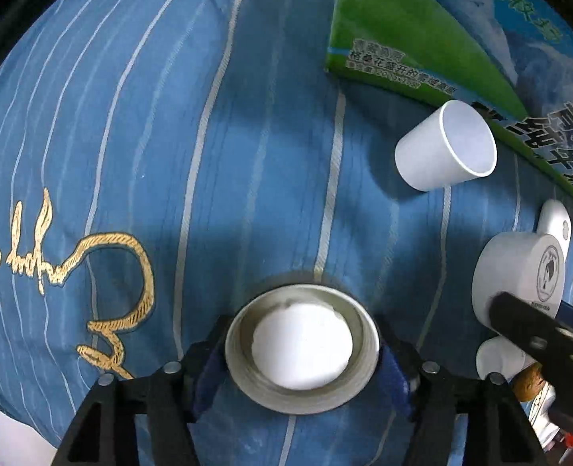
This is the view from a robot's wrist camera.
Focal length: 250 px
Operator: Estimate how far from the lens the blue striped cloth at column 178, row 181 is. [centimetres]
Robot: 11 cm.
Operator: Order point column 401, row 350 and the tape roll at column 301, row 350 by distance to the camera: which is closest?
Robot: Point column 401, row 350.
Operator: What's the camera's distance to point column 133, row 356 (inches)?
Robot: 5 in.
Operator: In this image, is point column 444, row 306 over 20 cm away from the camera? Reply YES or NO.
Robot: NO.
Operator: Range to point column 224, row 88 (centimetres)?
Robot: 11 cm.
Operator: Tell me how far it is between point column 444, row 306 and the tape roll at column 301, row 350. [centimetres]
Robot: 8 cm.
